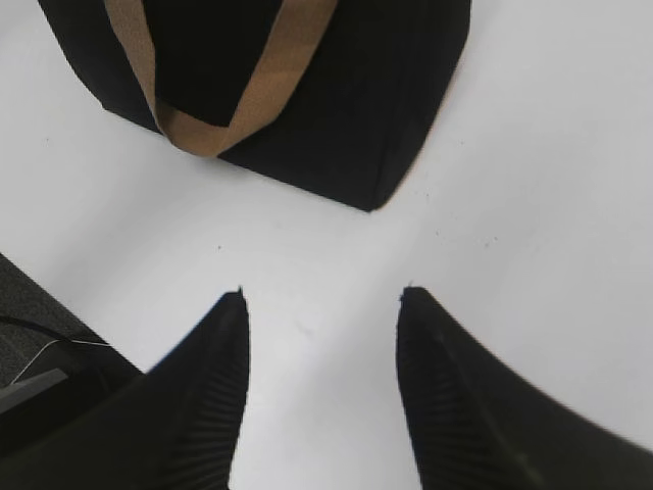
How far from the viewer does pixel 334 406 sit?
0.33 metres

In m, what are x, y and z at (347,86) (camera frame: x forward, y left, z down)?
(0.272, -0.010, -0.076)

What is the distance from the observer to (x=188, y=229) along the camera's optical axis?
371 millimetres

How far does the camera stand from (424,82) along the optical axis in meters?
0.29

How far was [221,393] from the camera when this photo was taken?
9.3 centimetres

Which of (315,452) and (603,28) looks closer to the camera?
(315,452)

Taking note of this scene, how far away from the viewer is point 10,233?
0.38 metres

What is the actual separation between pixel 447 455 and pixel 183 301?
30.0cm

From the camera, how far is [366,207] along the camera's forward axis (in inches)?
13.73

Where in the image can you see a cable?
(31, 325)

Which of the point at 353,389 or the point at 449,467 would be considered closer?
the point at 449,467

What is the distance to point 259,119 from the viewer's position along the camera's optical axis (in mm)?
301

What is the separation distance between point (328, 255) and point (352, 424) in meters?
0.11

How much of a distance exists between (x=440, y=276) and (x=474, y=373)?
0.27m

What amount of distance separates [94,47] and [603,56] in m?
0.37

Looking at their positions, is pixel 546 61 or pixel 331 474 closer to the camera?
pixel 331 474

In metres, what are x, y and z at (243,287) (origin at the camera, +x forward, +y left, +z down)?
(0.355, 0.061, 0.043)

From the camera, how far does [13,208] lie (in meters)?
0.39
